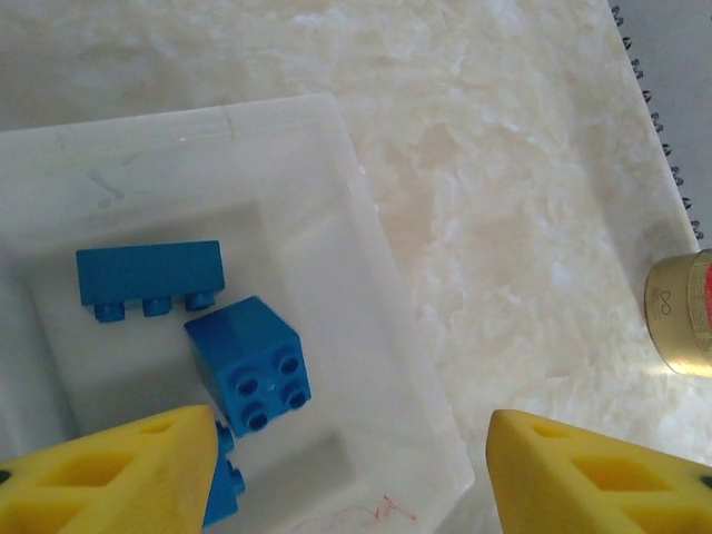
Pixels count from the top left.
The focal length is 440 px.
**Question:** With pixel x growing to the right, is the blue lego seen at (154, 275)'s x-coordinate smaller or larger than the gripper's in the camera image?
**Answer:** Smaller.

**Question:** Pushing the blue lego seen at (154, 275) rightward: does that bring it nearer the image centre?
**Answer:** Yes.

